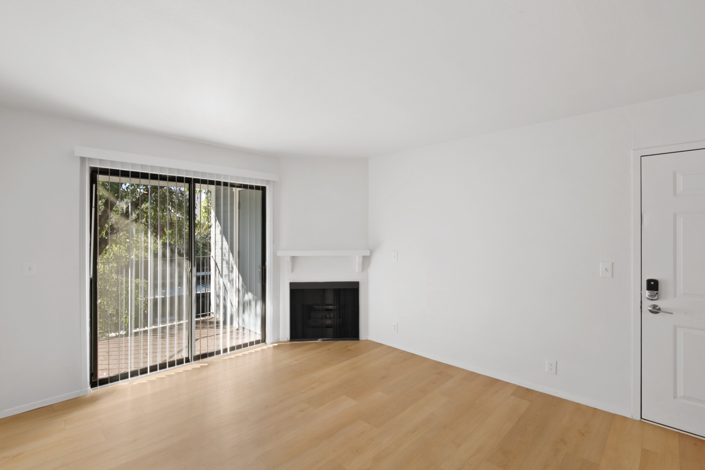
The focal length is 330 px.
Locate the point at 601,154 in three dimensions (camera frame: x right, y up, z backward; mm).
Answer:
(2011, 650, -2643)

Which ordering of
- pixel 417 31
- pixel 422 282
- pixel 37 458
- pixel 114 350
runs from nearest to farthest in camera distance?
pixel 417 31 < pixel 37 458 < pixel 114 350 < pixel 422 282

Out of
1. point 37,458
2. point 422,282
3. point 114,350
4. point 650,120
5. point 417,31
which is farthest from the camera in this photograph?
point 422,282

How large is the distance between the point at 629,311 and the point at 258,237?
374 centimetres

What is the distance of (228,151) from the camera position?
3.80 m

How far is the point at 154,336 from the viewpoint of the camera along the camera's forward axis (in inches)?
128

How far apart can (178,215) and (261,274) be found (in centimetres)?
121

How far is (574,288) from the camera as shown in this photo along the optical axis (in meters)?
2.78

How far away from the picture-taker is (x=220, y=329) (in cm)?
377

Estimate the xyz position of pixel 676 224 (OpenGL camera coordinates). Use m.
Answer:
(2.35, 0.08, -2.37)

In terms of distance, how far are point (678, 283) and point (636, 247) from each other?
1.12ft

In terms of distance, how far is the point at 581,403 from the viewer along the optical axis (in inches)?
107

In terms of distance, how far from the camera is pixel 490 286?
10.7ft

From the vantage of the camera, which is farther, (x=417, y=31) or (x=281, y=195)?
(x=281, y=195)

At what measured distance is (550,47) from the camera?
1.72m

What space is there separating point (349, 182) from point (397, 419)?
2.84m

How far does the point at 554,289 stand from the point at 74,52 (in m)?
3.76

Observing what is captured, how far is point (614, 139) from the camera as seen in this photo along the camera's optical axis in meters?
2.59

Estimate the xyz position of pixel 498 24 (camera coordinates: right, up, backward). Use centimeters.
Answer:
(68, 98, -153)

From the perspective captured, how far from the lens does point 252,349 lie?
13.2ft

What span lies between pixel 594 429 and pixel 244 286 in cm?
355

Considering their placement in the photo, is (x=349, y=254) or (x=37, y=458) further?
(x=349, y=254)

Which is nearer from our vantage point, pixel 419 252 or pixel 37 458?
pixel 37 458
